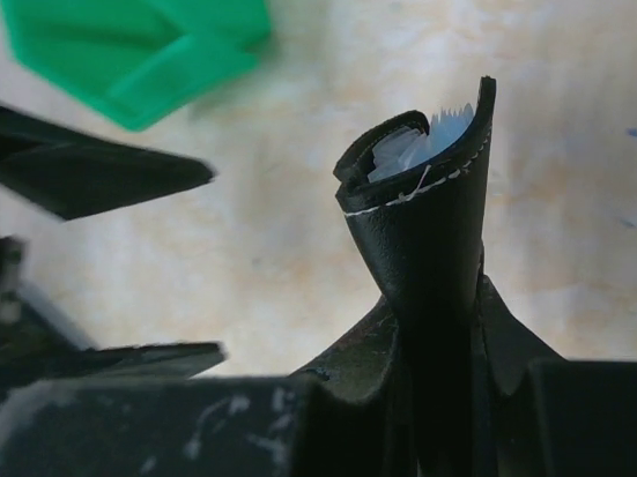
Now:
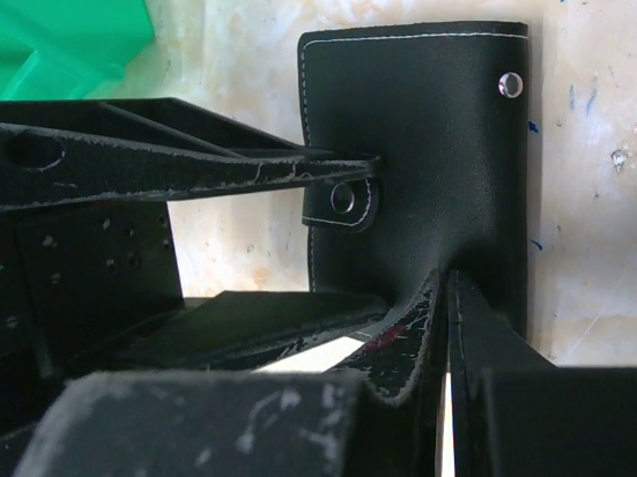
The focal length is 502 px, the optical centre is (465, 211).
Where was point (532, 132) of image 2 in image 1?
[631, 136]
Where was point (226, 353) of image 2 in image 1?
moved
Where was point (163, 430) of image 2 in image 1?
on the gripper
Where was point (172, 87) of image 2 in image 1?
[285, 75]
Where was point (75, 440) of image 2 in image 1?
on the gripper
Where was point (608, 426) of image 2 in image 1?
on the gripper
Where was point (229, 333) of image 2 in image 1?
moved
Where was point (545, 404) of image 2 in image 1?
on the gripper
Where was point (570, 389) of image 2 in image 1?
on the gripper
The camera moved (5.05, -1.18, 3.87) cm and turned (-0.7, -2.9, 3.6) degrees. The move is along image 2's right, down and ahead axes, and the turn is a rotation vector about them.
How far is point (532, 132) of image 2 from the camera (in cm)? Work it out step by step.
Same point in image 1: (631, 136)
Lens distortion: small
Corrected for the turn = (631, 136) rotated by (0.7, 2.9, -3.6) degrees = (655, 117)
Disparity in x = 655 - 532 = 123 px
Pixels from centre = 655 - 465 = 190 px
Depth = (focal length * move right - pixels from centre * move ahead) / disparity = (502 * 5.05 - 190 * 3.87) / 123 = (2535.1 - 735.3) / 123 = 1799.8 / 123 = 14.6 cm
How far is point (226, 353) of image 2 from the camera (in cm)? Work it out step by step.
Same point in image 1: it moved, so can't triangulate
Estimated depth ≈ 13.3 cm
